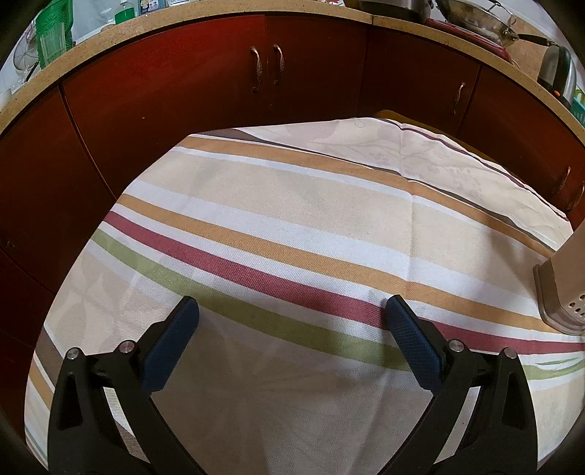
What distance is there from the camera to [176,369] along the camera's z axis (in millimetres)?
92

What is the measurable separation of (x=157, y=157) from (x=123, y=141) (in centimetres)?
8.6

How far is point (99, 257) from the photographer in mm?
128

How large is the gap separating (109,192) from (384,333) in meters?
0.517

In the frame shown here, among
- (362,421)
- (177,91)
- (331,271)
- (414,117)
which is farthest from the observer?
(414,117)

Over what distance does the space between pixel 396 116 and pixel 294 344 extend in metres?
0.372

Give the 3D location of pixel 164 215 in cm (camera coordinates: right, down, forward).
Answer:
(-9.8, -1.6, 15.2)

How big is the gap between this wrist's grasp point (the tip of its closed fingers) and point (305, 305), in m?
0.017

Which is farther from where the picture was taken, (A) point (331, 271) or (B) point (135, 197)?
(B) point (135, 197)

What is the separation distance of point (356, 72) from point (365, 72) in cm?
5.2

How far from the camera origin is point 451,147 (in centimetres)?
25.6

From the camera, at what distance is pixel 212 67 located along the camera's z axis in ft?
1.049

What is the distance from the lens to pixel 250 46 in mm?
330

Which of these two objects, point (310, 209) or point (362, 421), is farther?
point (310, 209)

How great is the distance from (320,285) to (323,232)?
0.037 metres

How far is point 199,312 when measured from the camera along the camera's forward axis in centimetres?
11.1

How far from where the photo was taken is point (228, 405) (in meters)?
0.083

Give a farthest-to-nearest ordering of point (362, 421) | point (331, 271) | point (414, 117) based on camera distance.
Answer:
point (414, 117) → point (331, 271) → point (362, 421)

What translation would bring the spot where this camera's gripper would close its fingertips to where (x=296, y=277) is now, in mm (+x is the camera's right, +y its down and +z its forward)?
(2, -11, -6)

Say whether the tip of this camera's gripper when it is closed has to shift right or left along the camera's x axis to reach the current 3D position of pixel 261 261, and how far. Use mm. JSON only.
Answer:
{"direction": "left", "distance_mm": 18}

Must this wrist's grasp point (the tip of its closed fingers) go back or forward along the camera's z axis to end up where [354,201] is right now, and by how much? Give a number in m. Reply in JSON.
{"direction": "forward", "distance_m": 0.028}

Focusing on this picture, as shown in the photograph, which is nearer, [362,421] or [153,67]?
[362,421]

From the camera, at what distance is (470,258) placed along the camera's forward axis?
0.426ft

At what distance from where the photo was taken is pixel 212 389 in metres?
0.088

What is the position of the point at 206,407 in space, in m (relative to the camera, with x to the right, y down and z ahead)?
(-0.043, 0.085, 0.081)

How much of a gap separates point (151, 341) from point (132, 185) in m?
0.166

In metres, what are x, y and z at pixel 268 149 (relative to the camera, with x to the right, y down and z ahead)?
(-0.023, -0.081, 0.200)
